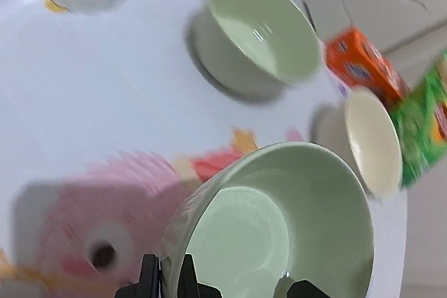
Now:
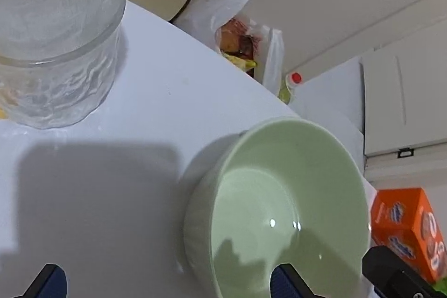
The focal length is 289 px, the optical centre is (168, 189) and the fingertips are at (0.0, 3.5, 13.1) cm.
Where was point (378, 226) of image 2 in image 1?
[332, 61]
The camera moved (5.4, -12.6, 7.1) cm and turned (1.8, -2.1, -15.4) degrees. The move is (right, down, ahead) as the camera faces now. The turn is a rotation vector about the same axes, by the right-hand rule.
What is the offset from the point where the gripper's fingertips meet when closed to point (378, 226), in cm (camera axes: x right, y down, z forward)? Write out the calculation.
In image 1: (332, 61)
Lens distortion: too large to triangulate
Depth: about 21.6 cm
Right of the camera: about 19.6 cm
Down from the camera: about 3.5 cm
Offset = (right, down, depth) - fingertips = (19.6, 3.5, 21.6) - (0.0, 3.5, 13.1) = (19.6, 0.0, 8.5) cm
Would closing now pinch that exact spot? no
